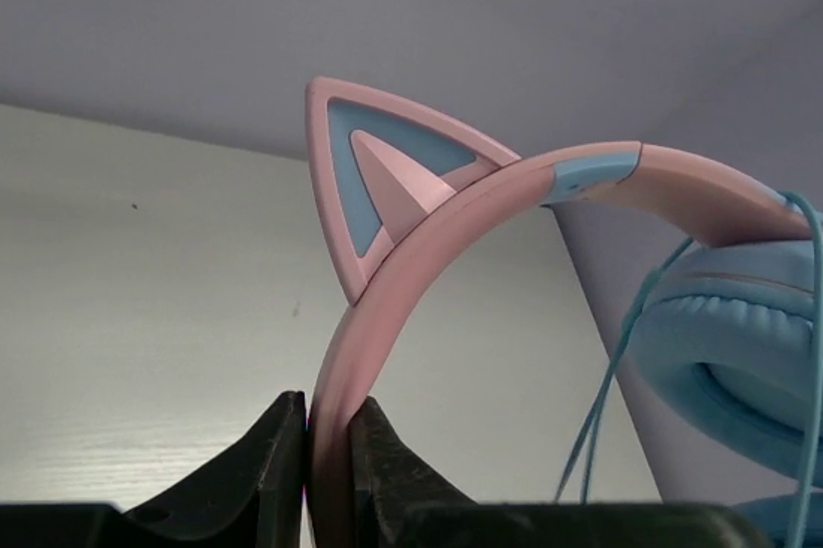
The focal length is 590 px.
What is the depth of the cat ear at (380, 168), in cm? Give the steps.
Real size ≈ 4.1 cm
Edge pixels: (308, 86), (424, 218)
Apparent size = √((424 − 308)² + (218 − 86)²) = 176 px
Depth = focal length × real size / apparent size = 590 × 4.1 / 176 = 13.7 cm
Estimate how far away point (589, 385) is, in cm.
73.2
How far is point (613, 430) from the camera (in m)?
0.720
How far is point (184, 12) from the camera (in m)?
0.467
